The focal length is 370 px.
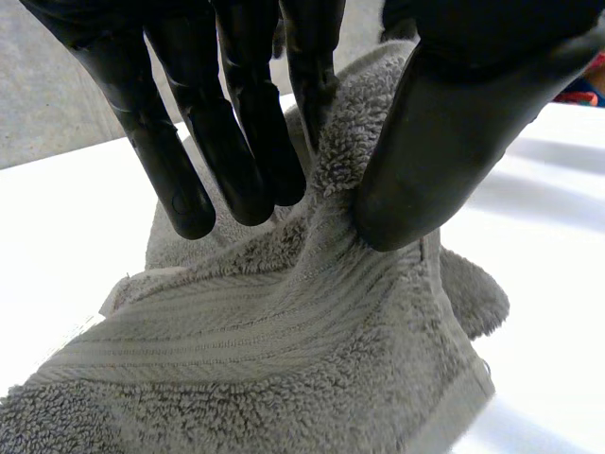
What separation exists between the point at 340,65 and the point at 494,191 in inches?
28.93

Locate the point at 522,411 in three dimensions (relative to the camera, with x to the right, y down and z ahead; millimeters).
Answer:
(130, 108, 218)

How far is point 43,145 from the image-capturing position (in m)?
0.675

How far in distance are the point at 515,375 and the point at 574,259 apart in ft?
0.471

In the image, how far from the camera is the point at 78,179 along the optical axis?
56.1cm

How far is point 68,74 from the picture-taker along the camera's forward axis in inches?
25.97

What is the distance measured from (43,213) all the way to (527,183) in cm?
59.1

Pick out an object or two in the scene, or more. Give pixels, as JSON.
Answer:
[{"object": "towel", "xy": [284, 359]}]

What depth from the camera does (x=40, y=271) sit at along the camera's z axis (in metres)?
0.348

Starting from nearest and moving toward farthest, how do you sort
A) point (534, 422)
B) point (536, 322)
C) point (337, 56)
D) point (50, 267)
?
point (534, 422)
point (536, 322)
point (50, 267)
point (337, 56)

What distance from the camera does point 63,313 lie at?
0.294m

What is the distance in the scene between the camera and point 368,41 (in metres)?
1.048

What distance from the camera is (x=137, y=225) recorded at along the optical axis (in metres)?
0.406

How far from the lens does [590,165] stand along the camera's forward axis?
46.5 cm

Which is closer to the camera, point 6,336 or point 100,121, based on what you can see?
point 6,336

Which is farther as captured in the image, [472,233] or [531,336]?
[472,233]

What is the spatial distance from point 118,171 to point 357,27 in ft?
2.544

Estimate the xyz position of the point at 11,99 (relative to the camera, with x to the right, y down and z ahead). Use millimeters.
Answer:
(-496, -222, 626)
